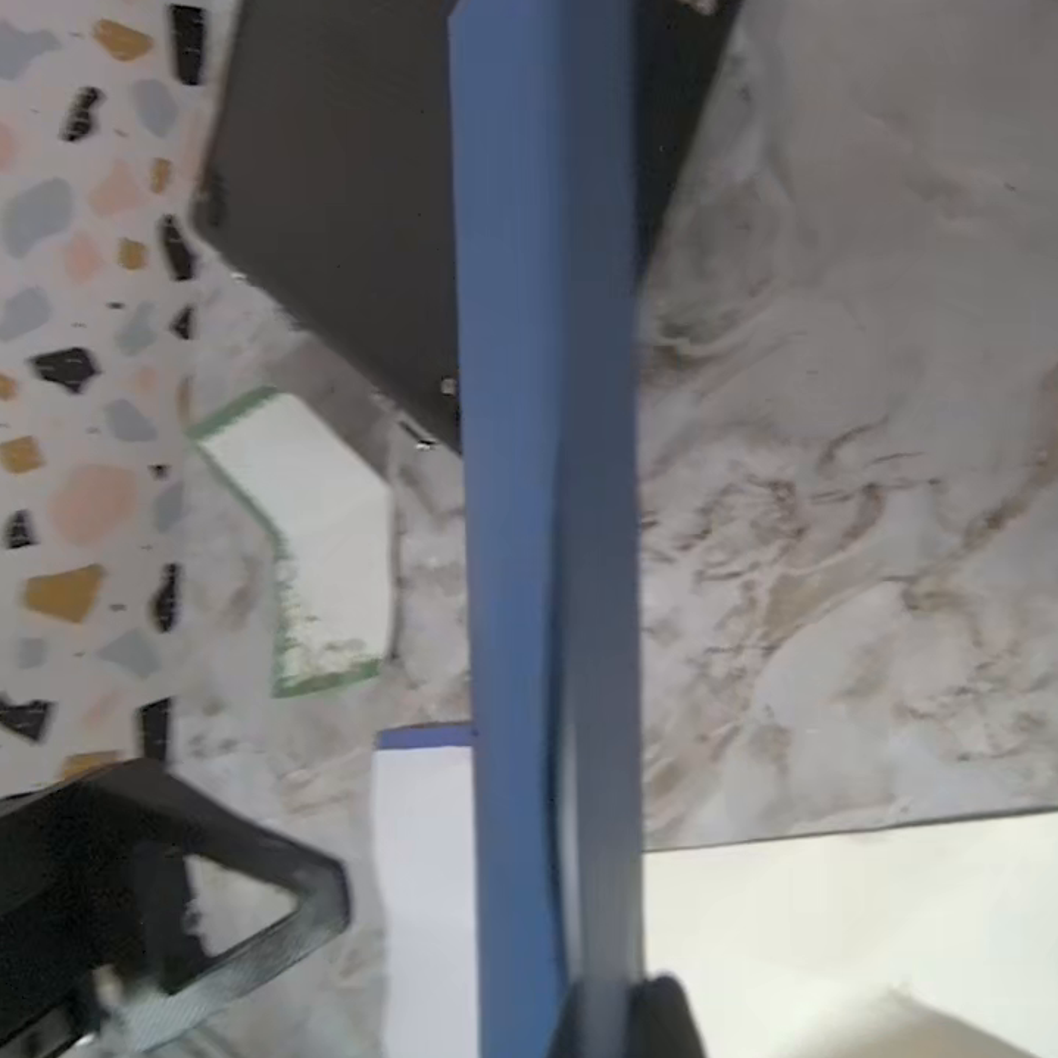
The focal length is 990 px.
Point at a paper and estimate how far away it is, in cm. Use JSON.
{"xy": [315, 496], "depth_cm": 55.6}
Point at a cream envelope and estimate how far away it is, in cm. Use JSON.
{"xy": [982, 999], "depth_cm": 30.3}
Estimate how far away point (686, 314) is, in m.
0.394
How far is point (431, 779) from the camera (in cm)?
48.5
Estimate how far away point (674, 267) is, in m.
0.399
